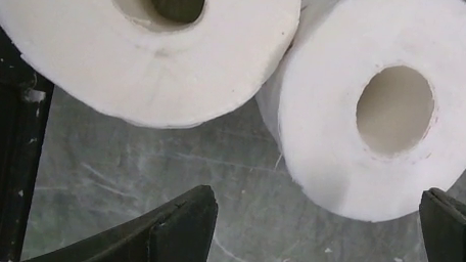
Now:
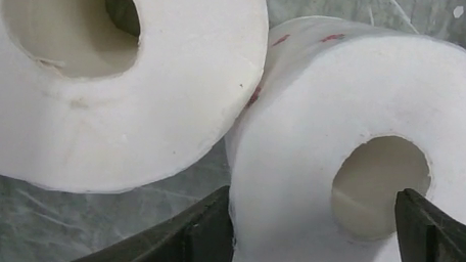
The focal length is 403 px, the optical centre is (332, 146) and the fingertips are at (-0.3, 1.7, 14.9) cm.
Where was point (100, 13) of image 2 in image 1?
[150, 2]
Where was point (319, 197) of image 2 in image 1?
[347, 118]
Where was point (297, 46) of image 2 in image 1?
[319, 6]
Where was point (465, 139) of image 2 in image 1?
[459, 67]
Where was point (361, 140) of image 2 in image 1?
[376, 70]
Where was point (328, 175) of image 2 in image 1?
[353, 100]
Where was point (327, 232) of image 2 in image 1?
[356, 150]
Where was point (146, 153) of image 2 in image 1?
[212, 91]
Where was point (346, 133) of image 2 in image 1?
[365, 64]
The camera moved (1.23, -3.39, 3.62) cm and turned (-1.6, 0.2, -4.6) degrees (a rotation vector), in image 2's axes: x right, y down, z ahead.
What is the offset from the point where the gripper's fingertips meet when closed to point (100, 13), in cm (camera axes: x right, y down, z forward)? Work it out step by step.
Match in image 1: (150, 2)
Lens distortion: small
Without the rotation = (150, 2) rotated by (1.6, -0.2, 4.6) degrees = (159, -25)
Disparity in x = 159 - 100 = 59 px
Pixels from centre = 159 - 332 = -173 px
Depth = (focal length · move right - pixels from centre · move ahead) / disparity = (403 · 1.23 - (-173) · 3.62) / 59 = (495.69 - (-626.26)) / 59 = 1121.95 / 59 = 19.0 cm
Right of the camera ≈ -11.1 cm
Down from the camera ≈ -6.3 cm
Offset = (right, down, depth) - fingertips = (-11.1, -6.3, 19.0) - (-0.3, 1.7, 14.9) = (-10.8, -8.0, 4.1) cm
Would closing now pinch that exact spot? no
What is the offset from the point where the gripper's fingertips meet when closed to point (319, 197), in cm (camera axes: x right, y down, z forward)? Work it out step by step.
Match in image 1: (347, 118)
Lens distortion: small
Without the rotation = (347, 118) rotated by (1.6, -0.2, 4.6) degrees = (348, 108)
Disparity in y = 108 - 197 = -89 px
Pixels from centre = 108 - 146 = -38 px
Depth = (focal length · move down - pixels from centre · move ahead) / disparity = (403 · (-3.39) - (-38) · 3.62) / (-89) = (-1366.17 - (-137.56)) / (-89) = -1228.61 / (-89) = 13.8 cm
Right of the camera = (x - centre x) · depth / focal length = (319 - 332) · 13.8 / 403 = -0.4 cm
Down from the camera = (y - centre y) · depth / focal length = (197 - 146) · 13.8 / 403 = 1.7 cm
Offset = (right, down, depth) - fingertips = (-0.4, 1.7, 13.8) - (-0.3, 1.7, 14.9) = (-0.1, 0.0, -1.1) cm
Would closing now pinch that exact spot? yes
